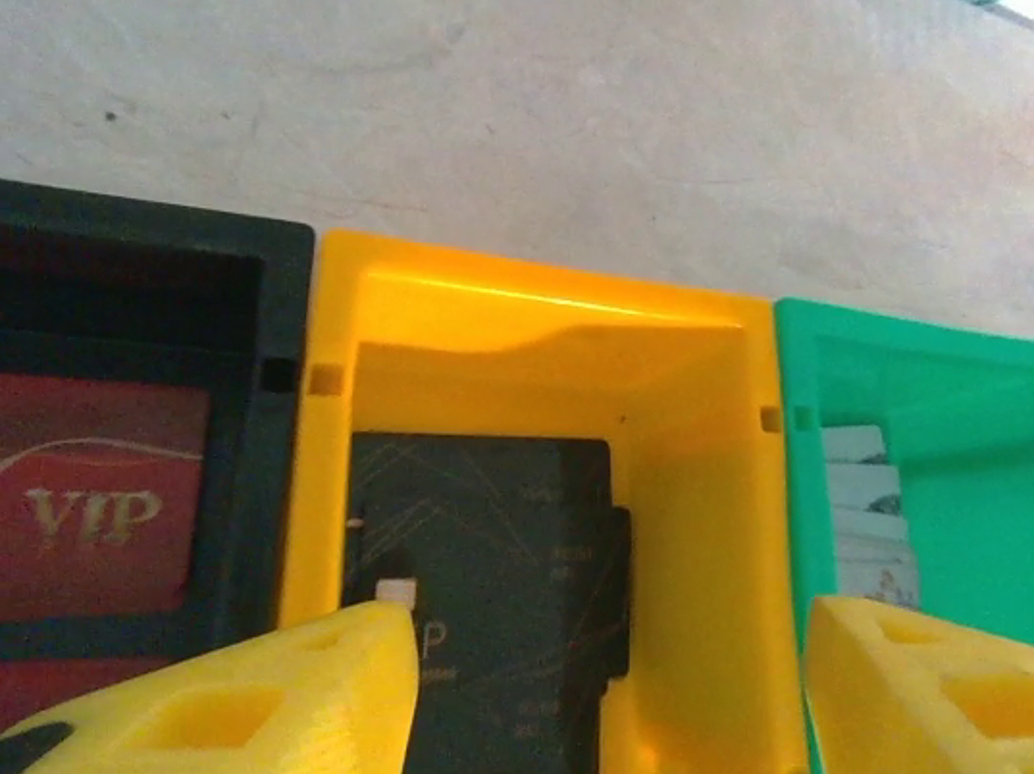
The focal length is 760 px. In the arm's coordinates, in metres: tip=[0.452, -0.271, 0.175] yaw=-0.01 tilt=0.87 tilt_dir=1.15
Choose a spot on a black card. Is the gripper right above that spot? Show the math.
Black card: at (490, 563)
Where the gripper would land: (390, 619)
Offset right in the picture: about 0.028 m
Offset up in the picture: about 0.016 m
Picture right, in the arm's axes = (cos(yaw), sin(yaw)) = (cos(-0.01), sin(-0.01)) = (1.000, -0.010)
Picture up, in the arm's axes = (-sin(yaw), cos(yaw)) = (0.010, 1.000)
Move = offset right * picture right + offset up * picture up = 0.028 * (1.000, -0.010) + 0.016 * (0.010, 1.000) = (0.028, 0.016) m
Target = tip + move = (0.452, -0.271) + (0.028, 0.016) = (0.480, -0.255) m
Distance to move = sqrt(0.028^2 + 0.016^2) = 0.032 m
Lined up (within 0.02 m)? 0.032 >= 0.02, so no
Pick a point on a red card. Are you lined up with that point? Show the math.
Red card: at (104, 515)
Where the gripper would land: (390, 619)
Offset right in the picture: about -0.076 m
Offset up in the picture: about 0.026 m
Picture right, in the arm's axes = (cos(yaw), sin(yaw)) = (cos(-0.01), sin(-0.01)) = (1.000, -0.010)
Picture up, in the arm's axes = (-sin(yaw), cos(yaw)) = (0.010, 1.000)
Move = offset right * picture right + offset up * picture up = -0.076 * (1.000, -0.010) + 0.026 * (0.010, 1.000) = (-0.076, 0.027) m
Target = tip + move = (0.452, -0.271) + (-0.076, 0.027) = (0.376, -0.244) m
Distance to move = sqrt((-0.076)^2 + 0.027^2) = 0.081 m
Lined up (within 0.02 m)? 0.081 >= 0.02, so no
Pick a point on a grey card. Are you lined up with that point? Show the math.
Grey card: at (855, 520)
Where the gripper would land: (390, 619)
Offset right in the picture: about 0.171 m
Offset up in the picture: about 0.034 m
Picture right, in the arm's axes = (cos(yaw), sin(yaw)) = (cos(-0.01), sin(-0.01)) = (1.000, -0.010)
Picture up, in the arm's axes = (-sin(yaw), cos(yaw)) = (0.010, 1.000)
Move = offset right * picture right + offset up * picture up = 0.171 * (1.000, -0.010) + 0.034 * (0.010, 1.000) = (0.171, 0.032) m
Target = tip + move = (0.452, -0.271) + (0.171, 0.032) = (0.623, -0.239) m
Distance to move = sqrt(0.171^2 + 0.032^2) = 0.174 m
Lined up (within 0.02 m)? 0.174 >= 0.02, so no
